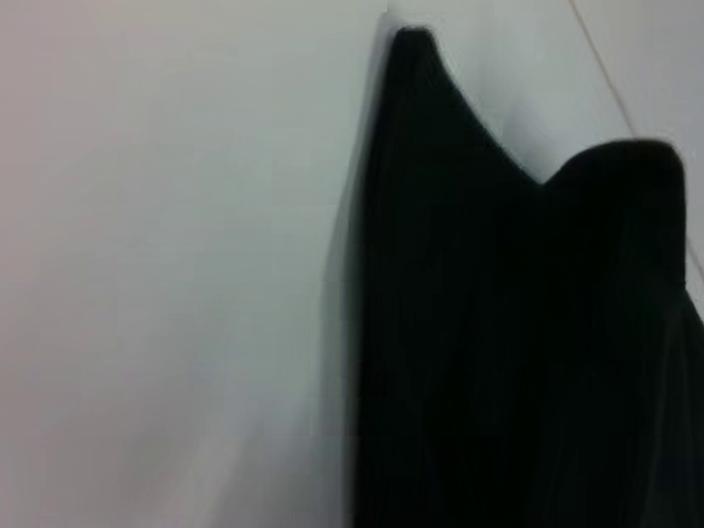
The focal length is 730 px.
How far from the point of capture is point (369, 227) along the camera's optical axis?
0.217 metres

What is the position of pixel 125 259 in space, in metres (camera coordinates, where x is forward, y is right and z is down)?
(0.153, -0.047, -0.001)

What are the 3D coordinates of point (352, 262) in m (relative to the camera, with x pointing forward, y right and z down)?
(0.212, 0.000, -0.001)

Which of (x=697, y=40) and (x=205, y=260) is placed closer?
(x=205, y=260)

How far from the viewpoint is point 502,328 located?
0.262 meters

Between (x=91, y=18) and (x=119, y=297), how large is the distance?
0.057 metres

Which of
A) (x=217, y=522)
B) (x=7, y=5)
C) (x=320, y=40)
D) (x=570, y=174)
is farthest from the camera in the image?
(x=570, y=174)

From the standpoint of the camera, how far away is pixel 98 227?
0.149m

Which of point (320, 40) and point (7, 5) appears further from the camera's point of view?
point (320, 40)

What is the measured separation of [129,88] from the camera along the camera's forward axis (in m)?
0.157

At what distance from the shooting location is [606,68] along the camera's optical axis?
0.387 metres

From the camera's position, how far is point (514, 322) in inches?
10.48

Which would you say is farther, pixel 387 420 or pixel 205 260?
pixel 387 420

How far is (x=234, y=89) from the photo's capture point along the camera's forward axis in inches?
7.14

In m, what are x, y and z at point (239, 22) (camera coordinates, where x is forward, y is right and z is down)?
(0.185, -0.028, -0.061)

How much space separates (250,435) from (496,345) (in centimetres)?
11.3

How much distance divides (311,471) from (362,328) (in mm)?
44

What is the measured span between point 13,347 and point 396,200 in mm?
125

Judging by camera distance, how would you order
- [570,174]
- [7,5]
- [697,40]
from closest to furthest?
[7,5]
[570,174]
[697,40]

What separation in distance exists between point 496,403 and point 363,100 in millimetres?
112

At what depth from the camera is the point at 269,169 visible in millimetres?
188

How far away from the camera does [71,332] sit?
0.142 metres
